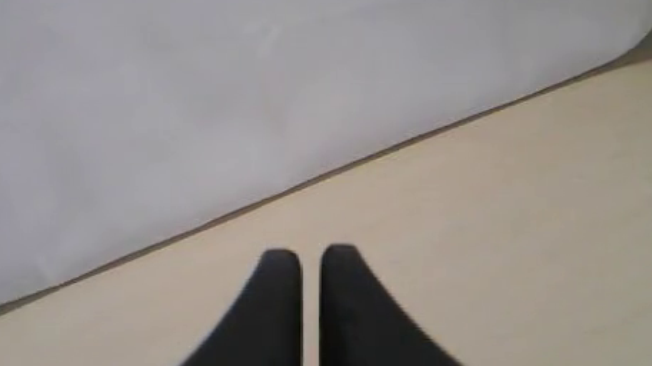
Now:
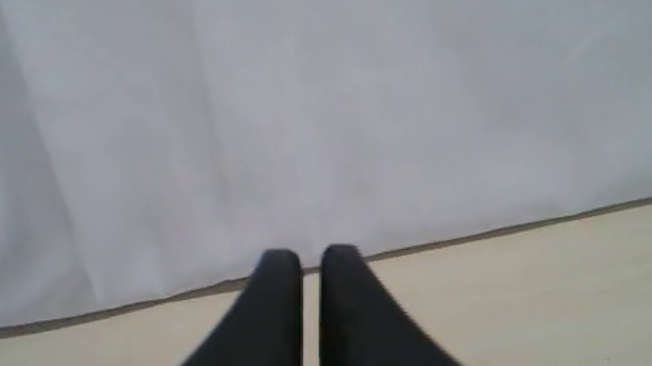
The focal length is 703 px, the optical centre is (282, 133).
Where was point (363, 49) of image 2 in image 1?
[63, 61]
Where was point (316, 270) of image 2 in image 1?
[50, 290]
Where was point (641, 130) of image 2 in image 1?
[327, 109]
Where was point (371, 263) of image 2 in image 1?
[106, 271]
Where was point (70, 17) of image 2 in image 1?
out of view
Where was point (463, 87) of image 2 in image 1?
[169, 89]
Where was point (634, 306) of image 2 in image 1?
hidden
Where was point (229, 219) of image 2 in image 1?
out of view
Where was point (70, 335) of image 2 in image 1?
out of view
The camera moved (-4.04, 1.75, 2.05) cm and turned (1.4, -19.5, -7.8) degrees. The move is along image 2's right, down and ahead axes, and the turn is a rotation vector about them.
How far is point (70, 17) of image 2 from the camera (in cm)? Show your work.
In image 1: out of view, so can't triangulate
Estimated depth ≈ 71.0 cm
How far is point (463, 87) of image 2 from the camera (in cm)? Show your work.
In image 1: (169, 89)
Lens distortion: small
Without the rotation = (169, 89) rotated by (-1.4, 19.5, 7.8) degrees = (416, 108)
Shift in x = 416 - 463 = -47 px
Pixels from centre = 416 - 282 = 134 px
Depth = (focal length · move right - pixels from centre · move ahead) / shift = (703 · (-4.04) - 134 · 2.05) / (-47) = (-2840.12 - 274.7) / (-47) = -3114.82 / (-47) = 66.3 cm
